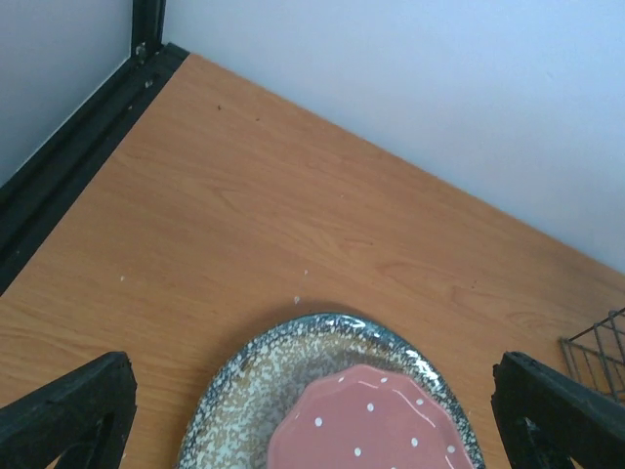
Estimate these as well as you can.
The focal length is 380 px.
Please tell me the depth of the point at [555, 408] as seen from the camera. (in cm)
7.0 cm.
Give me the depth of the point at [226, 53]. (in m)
0.515 m.
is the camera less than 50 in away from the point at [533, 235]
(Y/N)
Y.
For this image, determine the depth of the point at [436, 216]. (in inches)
21.3 in.
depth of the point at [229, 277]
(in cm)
36.4 cm.
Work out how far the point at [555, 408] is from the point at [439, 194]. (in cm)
53.1 cm.
